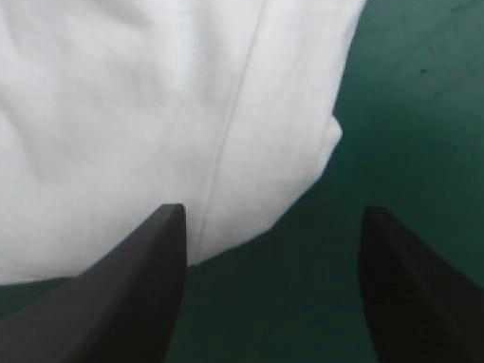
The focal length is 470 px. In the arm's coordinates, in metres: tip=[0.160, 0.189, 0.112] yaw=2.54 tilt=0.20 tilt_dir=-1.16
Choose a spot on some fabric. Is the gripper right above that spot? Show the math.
Fabric: pixel (156, 54)
Where the gripper would land: (283, 206)
Offset right in the picture ≈ -0.039 m
Offset up in the picture ≈ 0.044 m
Picture right, in the arm's axes = (cos(yaw), sin(yaw)) = (cos(2.54), sin(2.54)) = (-0.824, 0.566)
Picture up, in the arm's axes = (-sin(yaw), cos(yaw)) = (-0.566, -0.824)
Move = offset right × picture right + offset up × picture up = -0.039 × (-0.824, 0.566) + 0.044 × (-0.566, -0.824) = (0.007, -0.058) m
New position = tip + move = (0.160, 0.189) + (0.007, -0.058) = (0.167, 0.131) m
Distance to move = √(0.007² + (-0.058)²) = 0.058 m
Lined up (within 0.02 m)? 0.058 ≥ 0.02, so no
